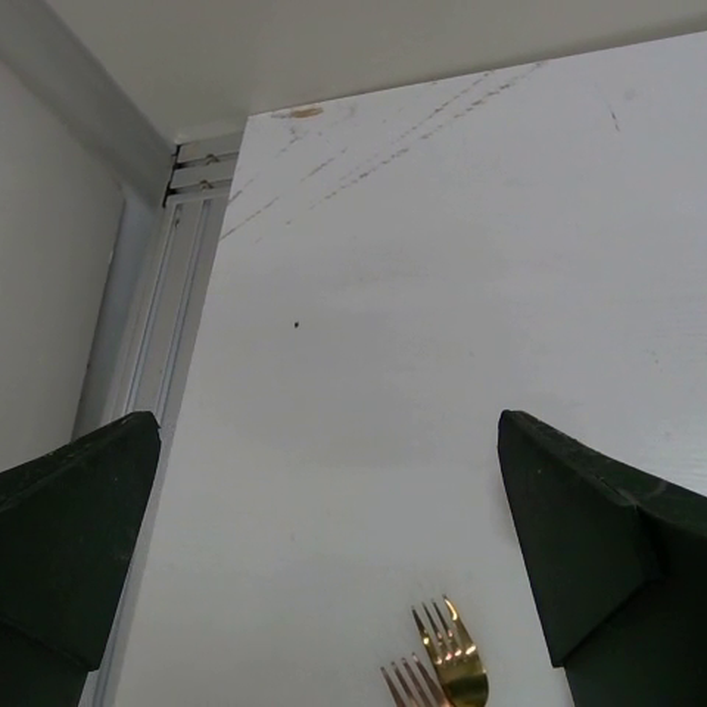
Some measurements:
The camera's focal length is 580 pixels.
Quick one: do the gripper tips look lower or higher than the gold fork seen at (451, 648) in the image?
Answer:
higher
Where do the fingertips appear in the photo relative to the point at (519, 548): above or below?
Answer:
above
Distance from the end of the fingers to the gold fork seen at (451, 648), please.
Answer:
about 200mm
